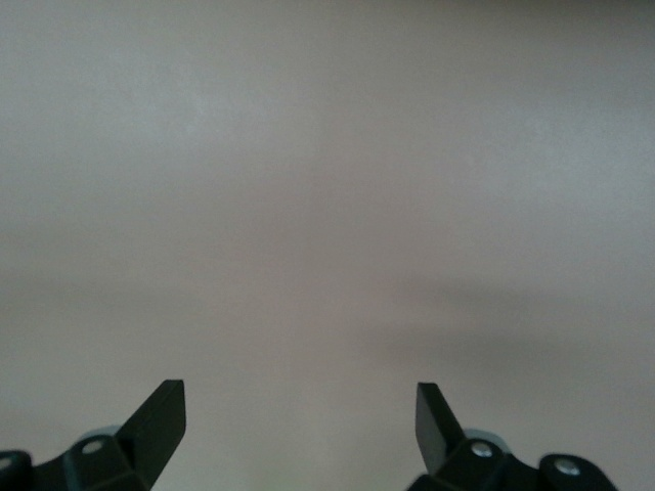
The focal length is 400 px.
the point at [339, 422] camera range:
62.0 centimetres
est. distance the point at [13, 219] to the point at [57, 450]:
37.6 centimetres
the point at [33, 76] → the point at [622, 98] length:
80.0 centimetres
